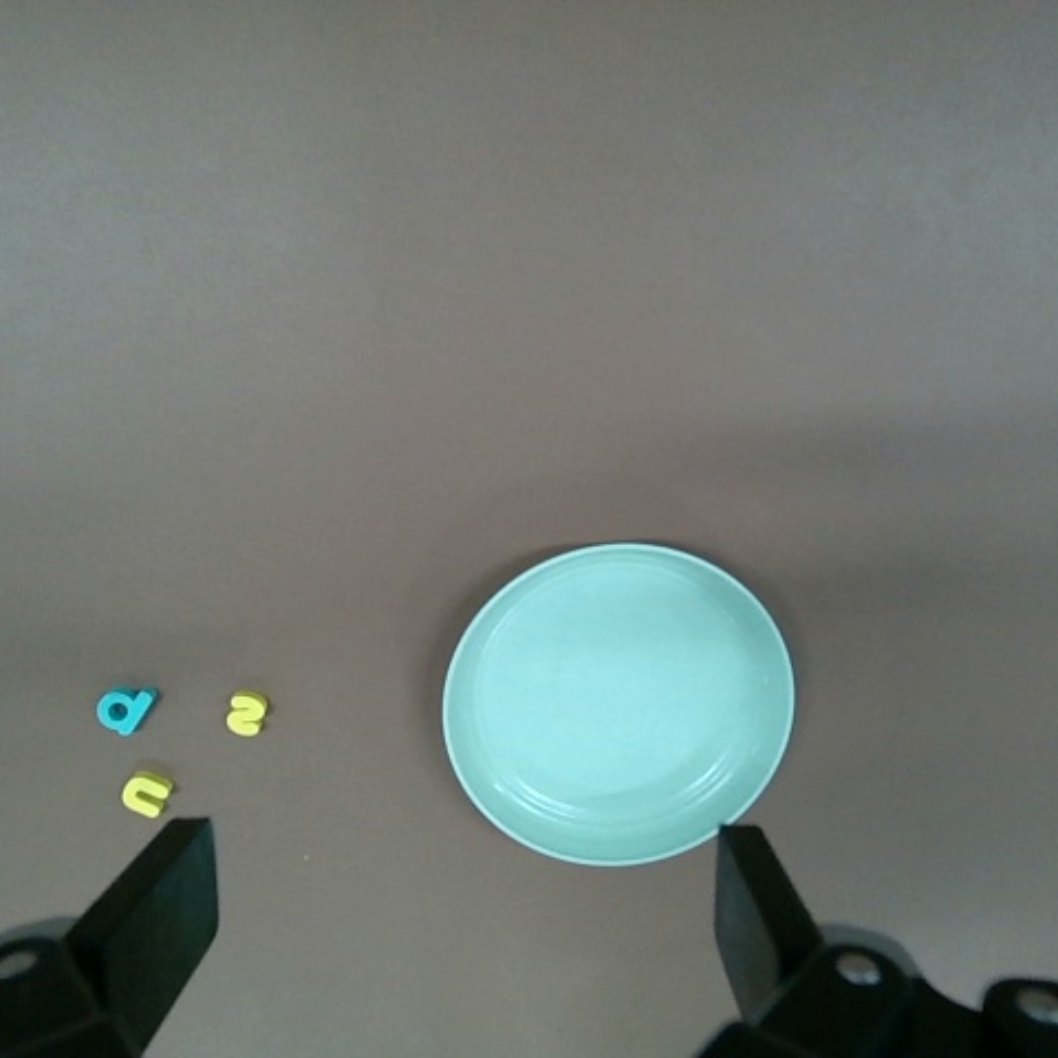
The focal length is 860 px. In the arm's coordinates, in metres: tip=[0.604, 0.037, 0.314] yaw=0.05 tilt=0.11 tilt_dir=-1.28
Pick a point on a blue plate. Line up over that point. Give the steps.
Blue plate: pixel (620, 704)
Spot straight below the gripper: (488, 513)
Offset right in the picture ≈ 0.074 m
Offset up in the picture ≈ -0.116 m
Picture right, in the arm's axes = (cos(yaw), sin(yaw)) = (cos(0.05), sin(0.05)) = (0.999, 0.050)
Picture up, in the arm's axes = (-sin(yaw), cos(yaw)) = (-0.050, 0.999)
Move = offset right · picture right + offset up · picture up = 0.074 · (0.999, 0.050) + (-0.116) · (-0.050, 0.999) = (0.080, -0.112) m
New position = tip + move = (0.604, 0.037) + (0.080, -0.112) = (0.684, -0.075) m
Length of the move = √(0.080² + (-0.112)²) = 0.138 m
Lined up before moving (within 0.02 m)? 0.138 ≥ 0.02, so no
